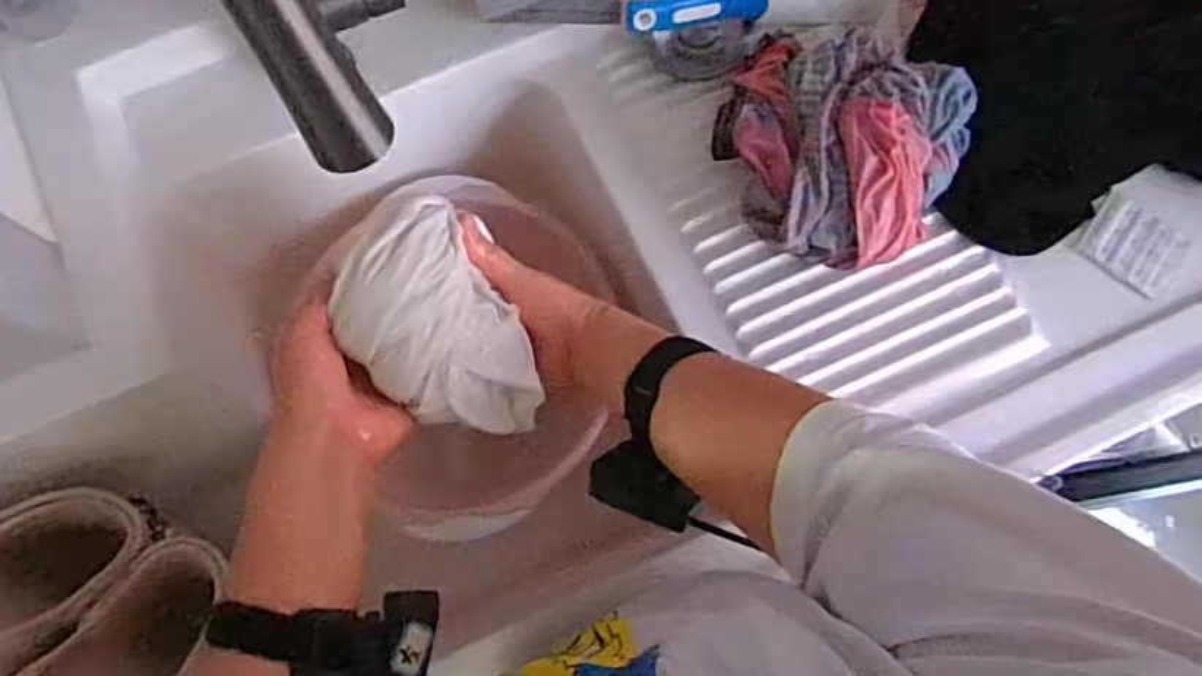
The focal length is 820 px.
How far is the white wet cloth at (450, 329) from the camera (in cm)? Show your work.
Edge pixels: (386, 204), (524, 432)
True size ≈ 16.2 cm
Apparent size = √((524 - 386)² + (432 - 204)²) = 267 px
Depth = focal length · true size / apparent size = 820 · 16.2 / 267 = 49.8 cm
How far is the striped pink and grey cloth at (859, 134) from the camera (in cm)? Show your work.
Edge pixels: (710, 145), (970, 145)
True size ≈ 17.9 cm
Apparent size = 970 - 710 = 260 px
Depth = focal length · true size / apparent size = 820 · 17.9 / 260 = 56.5 cm
